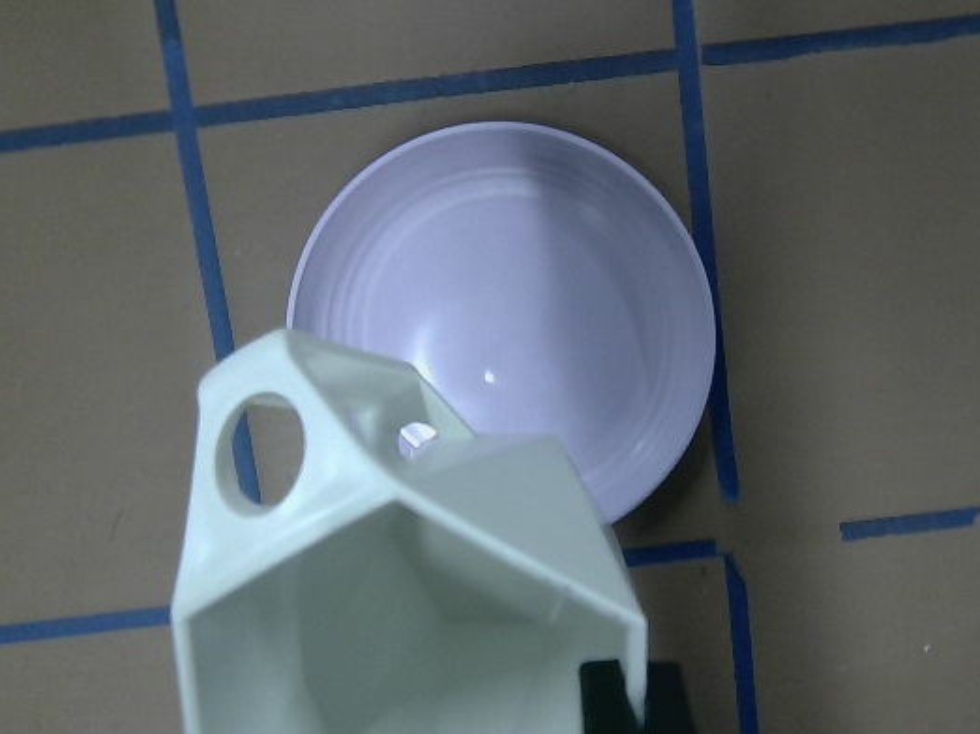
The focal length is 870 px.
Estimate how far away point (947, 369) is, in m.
0.433
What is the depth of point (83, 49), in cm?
40.0
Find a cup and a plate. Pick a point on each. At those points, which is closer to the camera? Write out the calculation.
Cup: at (398, 633), depth ≈ 22.0 cm
Plate: at (529, 294), depth ≈ 41.9 cm
Depths: 22.0 < 41.9
Answer: cup
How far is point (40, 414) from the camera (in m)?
0.426
